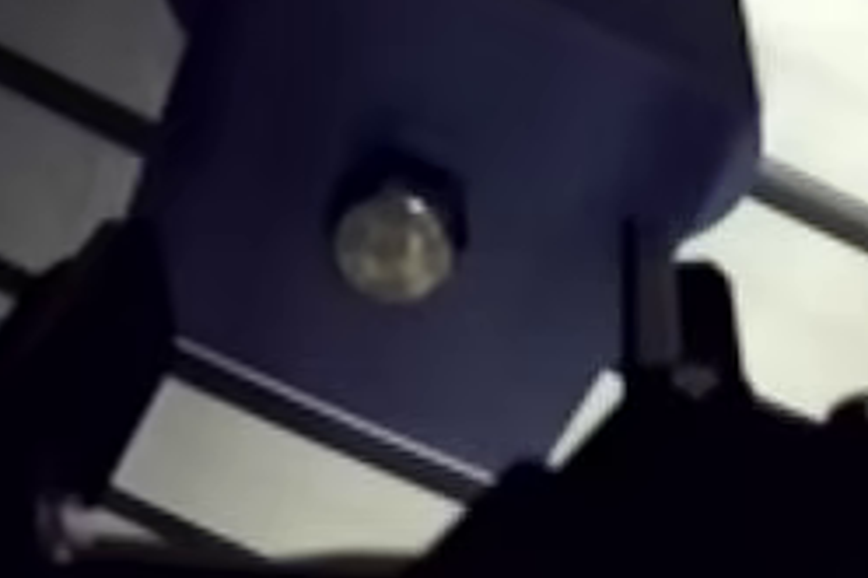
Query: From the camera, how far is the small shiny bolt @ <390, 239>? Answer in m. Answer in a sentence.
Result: From where the picture was taken, the small shiny bolt @ <390, 239> is about 0.179 m away.
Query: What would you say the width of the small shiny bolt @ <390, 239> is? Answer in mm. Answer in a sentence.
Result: The real-world width of the small shiny bolt @ <390, 239> is close to 16 mm.
